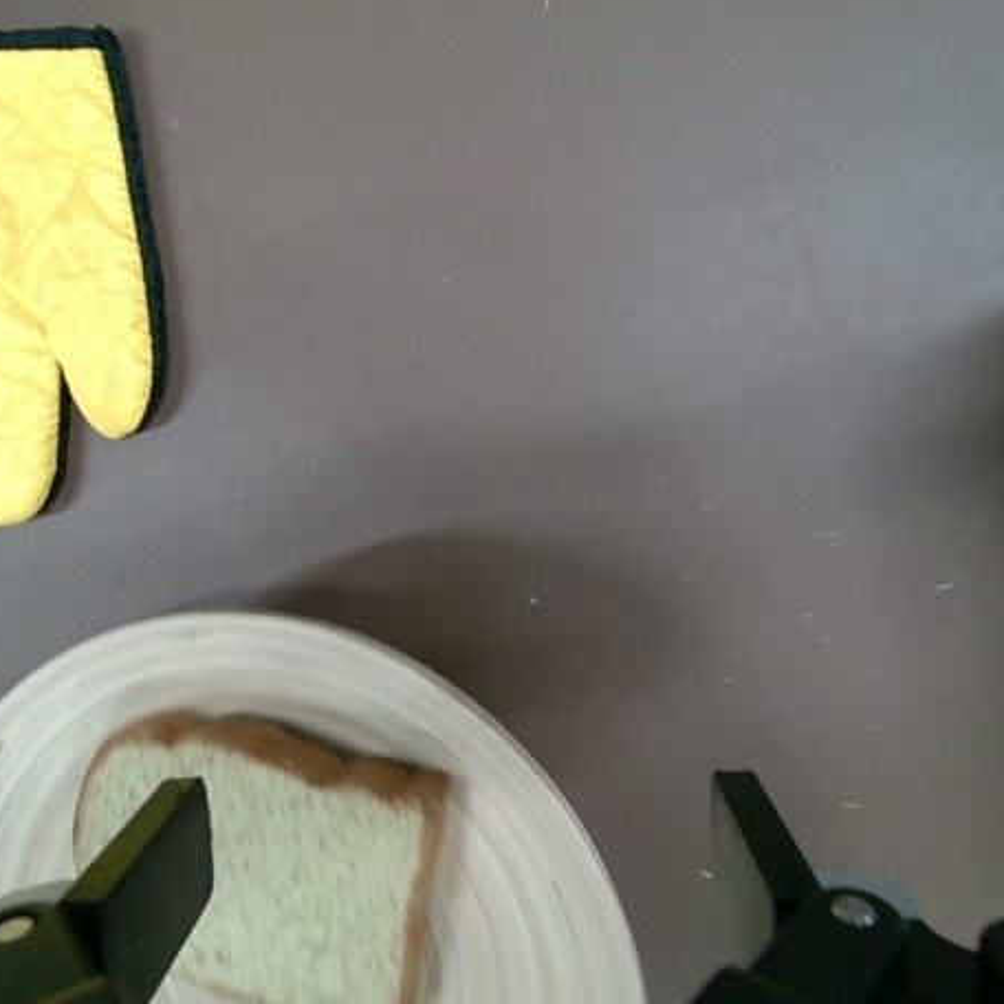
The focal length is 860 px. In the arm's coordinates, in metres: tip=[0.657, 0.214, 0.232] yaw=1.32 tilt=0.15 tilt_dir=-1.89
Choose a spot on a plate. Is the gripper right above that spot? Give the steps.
Plate: pixel (525, 910)
Where the gripper would land: (563, 557)
Error right in the picture ≈ -0.008 m
Error up in the picture ≈ -0.118 m
Picture right, in the arm's axes = (cos(yaw), sin(yaw)) = (cos(1.32), sin(1.32)) = (0.248, 0.969)
Picture up, in the arm's axes = (-sin(yaw), cos(yaw)) = (-0.969, 0.248)
Move = error right * picture right + error up * picture up = -0.008 * (0.248, 0.969) + (-0.118) * (-0.969, 0.248) = (0.112, -0.037) m
Goal = tip + move = (0.657, 0.214) + (0.112, -0.037) = (0.769, 0.177) m
Distance to move = sqrt(0.112^2 + (-0.037)^2) = 0.118 m
Lined up (within 0.02 m)? 0.118 >= 0.02, so no
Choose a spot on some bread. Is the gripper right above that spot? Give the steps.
Bread: pixel (324, 833)
Where the gripper would land: (563, 557)
Error right in the picture ≈ -0.082 m
Error up in the picture ≈ -0.088 m
Picture right, in the arm's axes = (cos(yaw), sin(yaw)) = (cos(1.32), sin(1.32)) = (0.248, 0.969)
Picture up, in the arm's axes = (-sin(yaw), cos(yaw)) = (-0.969, 0.248)
Move = error right * picture right + error up * picture up = -0.082 * (0.248, 0.969) + (-0.088) * (-0.969, 0.248) = (0.065, -0.101) m
Goal = tip + move = (0.657, 0.214) + (0.065, -0.101) = (0.722, 0.113) m
Distance to move = sqrt(0.065^2 + (-0.101)^2) = 0.120 m
Lined up (within 0.02 m)? 0.120 >= 0.02, so no
